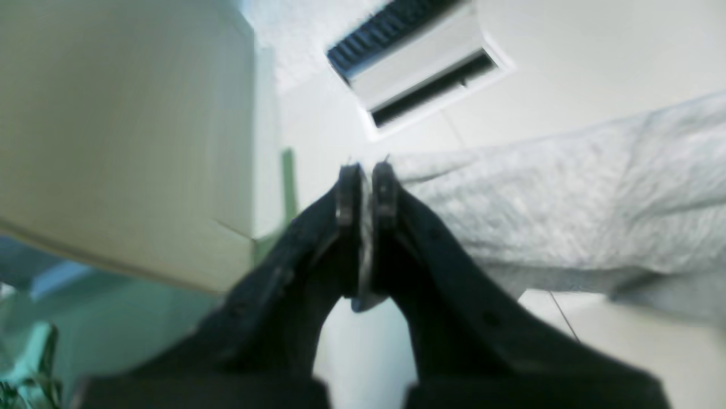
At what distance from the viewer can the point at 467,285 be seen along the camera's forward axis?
6.7cm

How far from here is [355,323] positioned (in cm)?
36.7

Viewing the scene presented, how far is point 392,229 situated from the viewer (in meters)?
0.088

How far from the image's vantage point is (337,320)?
378 millimetres

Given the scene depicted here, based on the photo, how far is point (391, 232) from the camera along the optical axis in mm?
88

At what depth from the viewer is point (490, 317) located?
6.1 centimetres

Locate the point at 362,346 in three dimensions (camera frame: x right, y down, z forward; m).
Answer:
(-0.008, 0.159, 0.353)

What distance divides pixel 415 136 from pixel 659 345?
13.17 inches

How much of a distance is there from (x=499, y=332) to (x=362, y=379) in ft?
1.071

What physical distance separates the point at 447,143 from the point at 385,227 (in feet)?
1.134

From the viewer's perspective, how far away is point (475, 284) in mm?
67

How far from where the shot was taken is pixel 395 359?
331mm

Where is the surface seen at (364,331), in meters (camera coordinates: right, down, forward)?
(-0.005, 0.144, 0.359)

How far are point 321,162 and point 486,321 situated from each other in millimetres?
461
